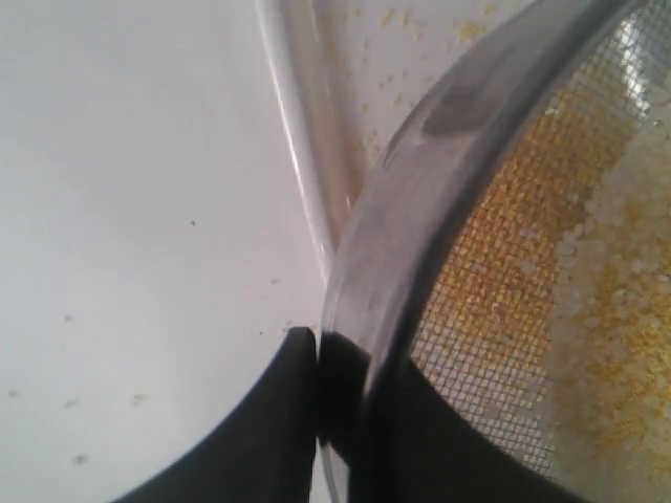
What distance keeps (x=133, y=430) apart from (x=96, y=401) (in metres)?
0.017

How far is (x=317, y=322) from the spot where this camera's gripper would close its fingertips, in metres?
0.081

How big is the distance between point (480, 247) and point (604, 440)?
6.8 centimetres

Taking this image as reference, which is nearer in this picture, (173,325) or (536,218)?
(536,218)

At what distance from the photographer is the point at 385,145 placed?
18.6cm

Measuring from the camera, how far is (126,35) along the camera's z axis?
0.508ft

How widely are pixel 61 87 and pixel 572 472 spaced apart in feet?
0.604

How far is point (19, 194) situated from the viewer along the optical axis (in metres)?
0.158

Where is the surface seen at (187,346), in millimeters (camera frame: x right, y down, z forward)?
(-53, 43, 187)

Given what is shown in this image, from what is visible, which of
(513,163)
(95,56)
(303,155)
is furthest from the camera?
(303,155)

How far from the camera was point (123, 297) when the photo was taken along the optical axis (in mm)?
176

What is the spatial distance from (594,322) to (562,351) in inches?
0.45

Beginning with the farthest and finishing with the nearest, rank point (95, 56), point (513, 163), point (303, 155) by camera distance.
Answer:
point (303, 155) > point (95, 56) > point (513, 163)

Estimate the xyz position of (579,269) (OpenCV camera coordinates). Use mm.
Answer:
(64, 11, 135)

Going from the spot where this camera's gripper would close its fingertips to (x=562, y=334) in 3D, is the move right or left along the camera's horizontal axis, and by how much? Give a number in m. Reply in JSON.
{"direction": "right", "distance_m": 0.059}

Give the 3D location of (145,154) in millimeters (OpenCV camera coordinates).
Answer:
(-60, -24, 166)

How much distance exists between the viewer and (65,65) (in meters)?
0.152

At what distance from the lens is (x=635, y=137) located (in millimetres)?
130

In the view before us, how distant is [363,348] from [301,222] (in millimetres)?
105

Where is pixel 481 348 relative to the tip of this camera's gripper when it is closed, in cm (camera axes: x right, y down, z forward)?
(3.7, -0.1, 1.5)

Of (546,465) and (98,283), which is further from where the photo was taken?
(98,283)

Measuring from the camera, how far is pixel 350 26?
0.565 feet

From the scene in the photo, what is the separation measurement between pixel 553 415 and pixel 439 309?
4.5cm

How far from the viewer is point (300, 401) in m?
0.085

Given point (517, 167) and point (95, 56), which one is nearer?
point (517, 167)

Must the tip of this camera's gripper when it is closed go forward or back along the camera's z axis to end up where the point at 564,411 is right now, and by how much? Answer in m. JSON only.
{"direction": "forward", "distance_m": 0.022}

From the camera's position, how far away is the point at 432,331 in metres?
0.132
